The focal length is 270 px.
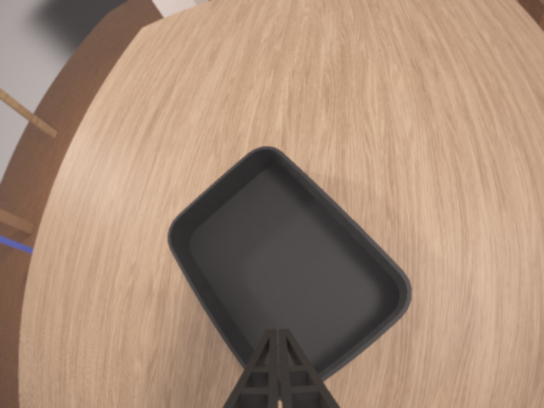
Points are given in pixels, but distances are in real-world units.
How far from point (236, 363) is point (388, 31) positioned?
502 millimetres

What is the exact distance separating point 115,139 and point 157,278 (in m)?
0.298

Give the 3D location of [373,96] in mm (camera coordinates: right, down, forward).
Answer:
(128, -135, 301)

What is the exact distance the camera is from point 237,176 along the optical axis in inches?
11.07

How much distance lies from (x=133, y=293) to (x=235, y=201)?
180 millimetres

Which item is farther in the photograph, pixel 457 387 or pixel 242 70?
pixel 242 70

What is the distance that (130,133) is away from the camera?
424 mm

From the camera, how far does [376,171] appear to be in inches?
10.42

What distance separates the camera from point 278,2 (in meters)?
0.467

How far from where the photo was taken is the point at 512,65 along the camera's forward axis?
254mm

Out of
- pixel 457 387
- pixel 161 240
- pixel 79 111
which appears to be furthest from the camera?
pixel 79 111

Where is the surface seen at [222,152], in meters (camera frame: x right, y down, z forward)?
(-0.064, -0.066, 0.335)

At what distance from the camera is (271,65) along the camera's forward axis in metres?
0.377

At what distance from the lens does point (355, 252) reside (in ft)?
0.782

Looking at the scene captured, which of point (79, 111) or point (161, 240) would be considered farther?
point (79, 111)

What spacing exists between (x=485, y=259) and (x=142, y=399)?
1.345 feet

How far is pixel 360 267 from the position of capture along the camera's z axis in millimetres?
232

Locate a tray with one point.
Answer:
(286, 264)
